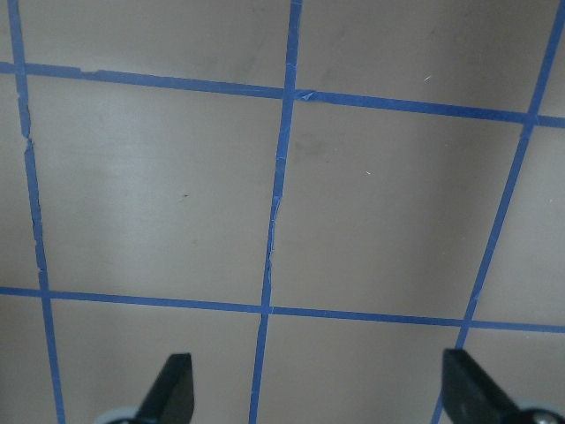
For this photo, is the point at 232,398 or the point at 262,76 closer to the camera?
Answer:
The point at 262,76.
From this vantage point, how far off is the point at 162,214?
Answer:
42.1 cm.
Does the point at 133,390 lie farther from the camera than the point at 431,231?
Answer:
Yep.
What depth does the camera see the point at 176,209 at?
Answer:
42.0 cm.
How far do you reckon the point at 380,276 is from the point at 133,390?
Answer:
33.1 cm.
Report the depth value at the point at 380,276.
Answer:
45.4 cm.
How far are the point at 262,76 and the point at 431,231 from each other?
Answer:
23.7 cm.
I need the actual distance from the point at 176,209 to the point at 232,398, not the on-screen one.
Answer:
25.7 cm.
